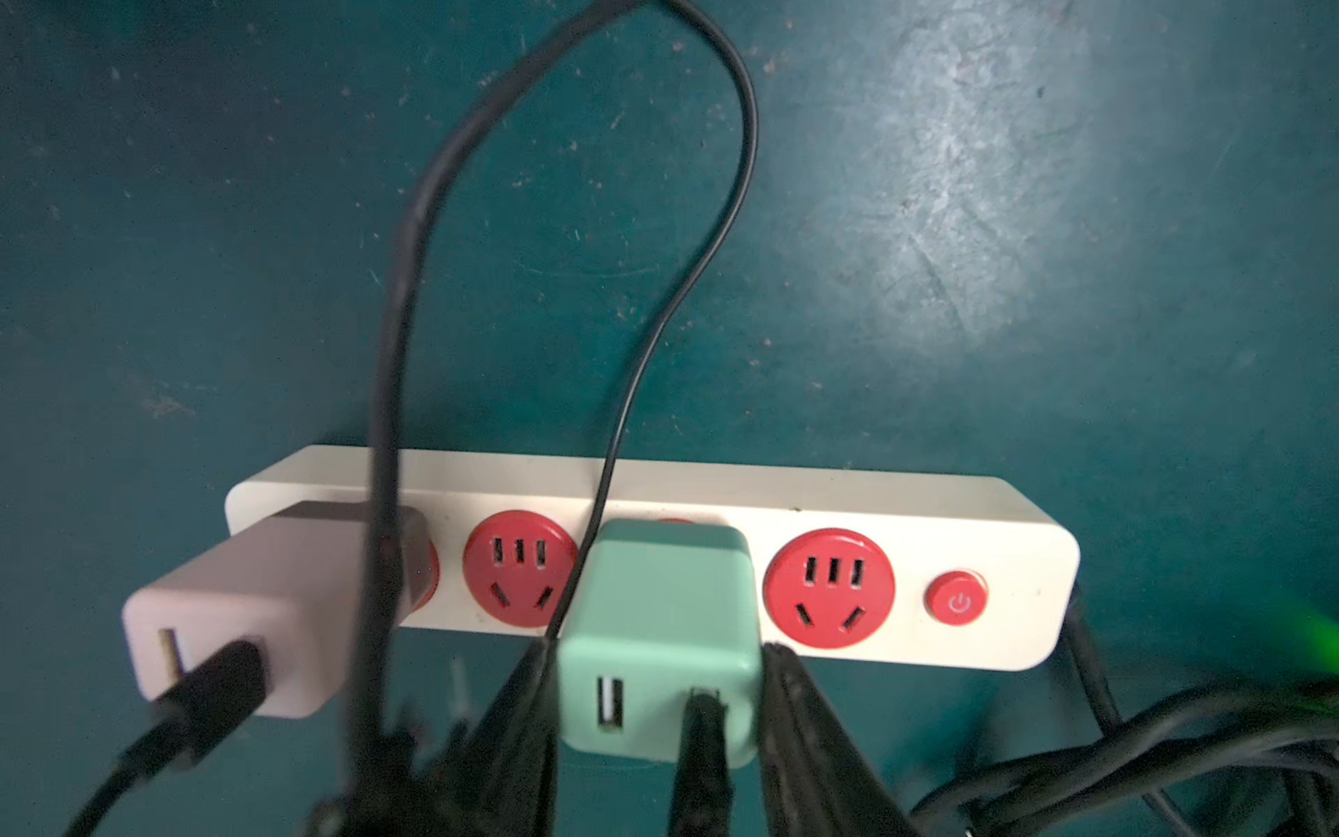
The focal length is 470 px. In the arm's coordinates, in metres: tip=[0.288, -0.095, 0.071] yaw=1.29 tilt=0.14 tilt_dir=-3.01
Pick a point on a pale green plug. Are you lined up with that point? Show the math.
Pale green plug: pixel (662, 640)
Going straight down, the gripper lands at: (664, 672)
Offset right in the image ≈ 0.000 m
Offset up in the image ≈ 0.011 m
Image right, in the arm's axes = (cos(yaw), sin(yaw)) = (cos(1.29), sin(1.29)) = (0.277, 0.961)
Image up, in the arm's axes = (-sin(yaw), cos(yaw)) = (-0.961, 0.277)
Move = offset right × image right + offset up × image up = 0.000 × (0.277, 0.961) + 0.011 × (-0.961, 0.277) = (-0.011, 0.003) m
New position = tip + move = (0.288, -0.095) + (-0.011, 0.003) = (0.277, -0.092) m
Distance to move = √((-0.011)² + 0.003²) = 0.011 m
Lined up (within 0.02 m)? 0.011 < 0.02, so yes
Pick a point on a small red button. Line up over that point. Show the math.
Small red button: pixel (955, 597)
Going straight down, the gripper lands at: (664, 672)
Offset right in the image ≈ 0.077 m
Offset up in the image ≈ -0.008 m, ignoring height (the point only appears above the landing spot because of the viewpoint)
Image right, in the arm's axes = (cos(yaw), sin(yaw)) = (cos(1.29), sin(1.29)) = (0.277, 0.961)
Image up, in the arm's axes = (-sin(yaw), cos(yaw)) = (-0.961, 0.277)
Move = offset right × image right + offset up × image up = 0.077 × (0.277, 0.961) + (-0.008) × (-0.961, 0.277) = (0.029, 0.072) m
New position = tip + move = (0.288, -0.095) + (0.029, 0.072) = (0.317, -0.023) m
Distance to move = √(0.029² + 0.072²) = 0.078 m
Lined up already (within 0.02 m)? 0.078 ≥ 0.02, so no
